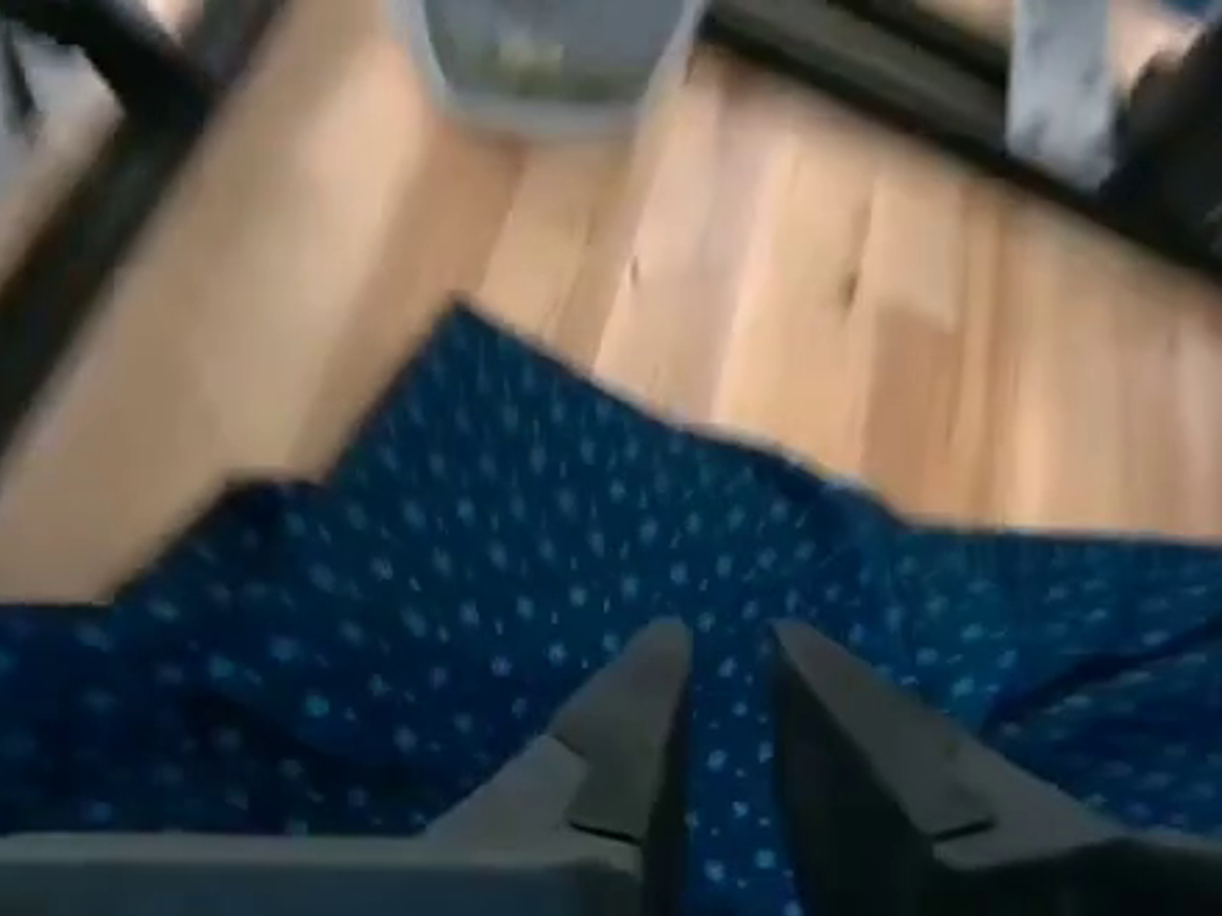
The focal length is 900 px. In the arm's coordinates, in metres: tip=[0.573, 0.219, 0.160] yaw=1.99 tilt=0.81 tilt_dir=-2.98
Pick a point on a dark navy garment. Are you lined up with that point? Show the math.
Dark navy garment: at (304, 683)
Going straight down, the gripper lands at: (543, 812)
Error right in the image: about -0.066 m
Error up in the image: about 0.026 m
Image right, in the arm's axes = (cos(yaw), sin(yaw)) = (cos(1.99), sin(1.99)) = (-0.407, 0.913)
Image up, in the arm's axes = (-sin(yaw), cos(yaw)) = (-0.913, -0.407)
Move = error right * image right + error up * image up = -0.066 * (-0.407, 0.913) + 0.026 * (-0.913, -0.407) = (0.003, -0.071) m
New position = tip + move = (0.573, 0.219) + (0.003, -0.071) = (0.576, 0.148) m
Length of the move = sqrt(0.003^2 + (-0.071)^2) = 0.071 m
Lined up (within 0.02 m)? 0.071 >= 0.02, so no
